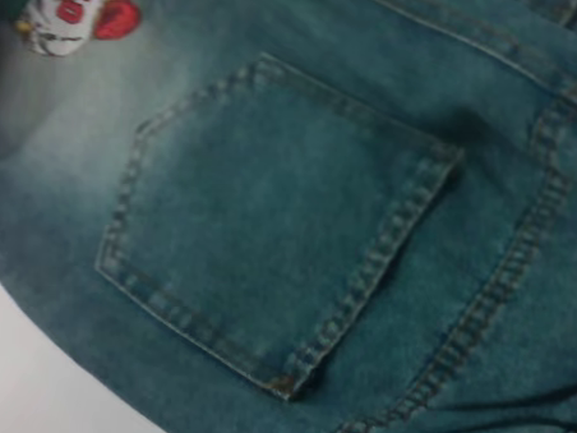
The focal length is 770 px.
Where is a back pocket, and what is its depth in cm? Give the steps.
Pixel: (275, 196)
Endpoints: (178, 332), (333, 89)
Span in the image = sqrt((333 - 178)^2 + (332 - 89)^2) = 288 px
True span ≈ 11.9 cm
Depth = focal length * true span / span in the image = 770 * 11.9 / 288 = 31.8 cm
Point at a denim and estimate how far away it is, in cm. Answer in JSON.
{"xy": [424, 248], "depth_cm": 28.9}
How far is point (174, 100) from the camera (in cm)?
35.3
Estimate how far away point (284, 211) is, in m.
0.313
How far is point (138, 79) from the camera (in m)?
0.365
